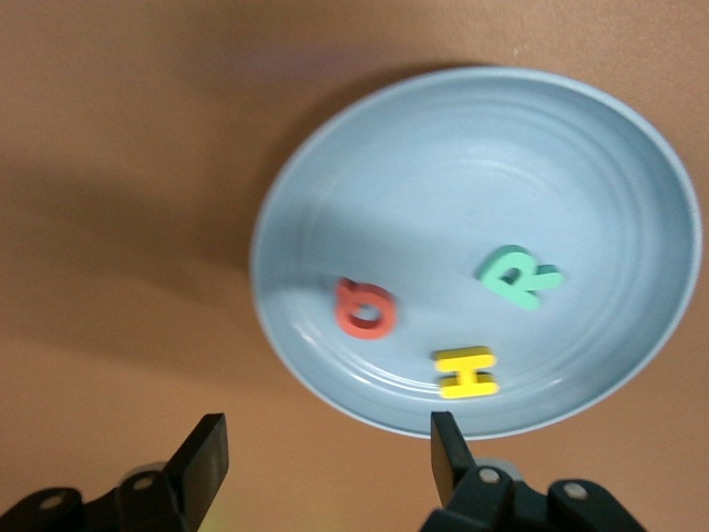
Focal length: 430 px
Of the blue plate at 476,144 and the spot at 581,385, which lies nearer to the camera?

the blue plate at 476,144

Tell me the distance from the viewpoint to the spot at 189,503.

about 117mm

Which one is more in the foreground, the spot at 328,115 or the spot at 242,411?

the spot at 328,115

Please tell me the depth of the spot at 84,505 as seen from the camera.

about 106mm

distance camera the spot at 394,365

about 242mm

